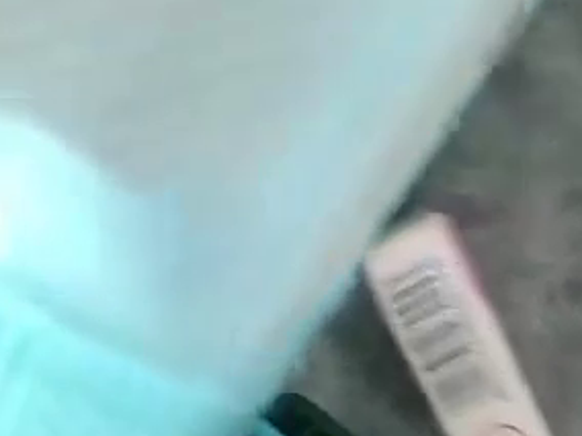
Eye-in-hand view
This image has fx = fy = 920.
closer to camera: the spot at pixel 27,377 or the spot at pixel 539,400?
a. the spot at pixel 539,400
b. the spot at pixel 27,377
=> b
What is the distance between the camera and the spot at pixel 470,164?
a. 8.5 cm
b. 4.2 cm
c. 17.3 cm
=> c
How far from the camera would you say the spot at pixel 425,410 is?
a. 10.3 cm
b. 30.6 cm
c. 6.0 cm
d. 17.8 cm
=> d
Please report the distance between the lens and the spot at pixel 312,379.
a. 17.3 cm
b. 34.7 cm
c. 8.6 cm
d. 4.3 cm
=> a
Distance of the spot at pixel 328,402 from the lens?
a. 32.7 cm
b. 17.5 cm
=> b
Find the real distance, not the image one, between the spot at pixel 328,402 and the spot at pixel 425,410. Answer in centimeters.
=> 1.9 cm
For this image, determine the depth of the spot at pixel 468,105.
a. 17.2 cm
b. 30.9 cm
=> a
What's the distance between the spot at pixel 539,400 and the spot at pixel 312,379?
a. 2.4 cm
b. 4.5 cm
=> b
